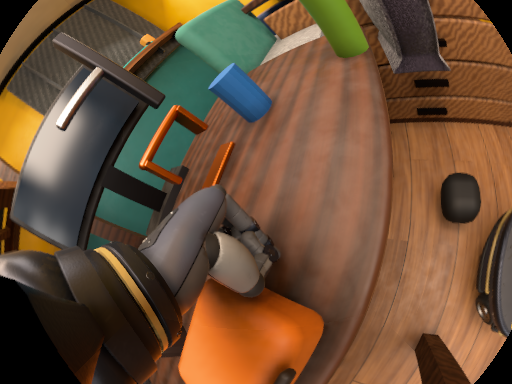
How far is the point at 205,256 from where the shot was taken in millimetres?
85

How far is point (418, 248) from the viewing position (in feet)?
1.723

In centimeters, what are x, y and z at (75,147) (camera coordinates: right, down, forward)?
(-45.0, -11.1, 25.9)

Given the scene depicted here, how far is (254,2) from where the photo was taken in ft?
1.436

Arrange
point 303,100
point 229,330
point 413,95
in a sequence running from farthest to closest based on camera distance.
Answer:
point 413,95 → point 303,100 → point 229,330

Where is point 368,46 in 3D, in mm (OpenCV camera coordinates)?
(214, -276, 200)

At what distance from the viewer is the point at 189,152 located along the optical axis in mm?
557

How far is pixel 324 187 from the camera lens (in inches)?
6.98

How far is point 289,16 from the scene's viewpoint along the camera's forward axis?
475mm

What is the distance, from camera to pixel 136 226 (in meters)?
1.253

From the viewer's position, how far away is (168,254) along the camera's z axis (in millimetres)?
70

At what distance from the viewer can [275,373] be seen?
67 millimetres

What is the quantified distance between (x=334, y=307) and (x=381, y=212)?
0.304ft

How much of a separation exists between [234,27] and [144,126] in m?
1.183

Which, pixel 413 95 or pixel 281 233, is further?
pixel 413 95

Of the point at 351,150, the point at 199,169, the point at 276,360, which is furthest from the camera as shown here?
the point at 199,169

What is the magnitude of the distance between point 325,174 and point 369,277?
0.380ft

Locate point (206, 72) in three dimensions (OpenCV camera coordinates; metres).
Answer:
(-0.560, -1.352, 1.608)

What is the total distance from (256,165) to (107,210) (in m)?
1.468

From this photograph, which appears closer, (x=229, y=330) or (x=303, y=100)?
(x=229, y=330)

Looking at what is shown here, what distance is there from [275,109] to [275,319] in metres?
0.323

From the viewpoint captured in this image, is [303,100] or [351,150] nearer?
[351,150]

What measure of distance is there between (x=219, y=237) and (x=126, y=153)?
1548 mm
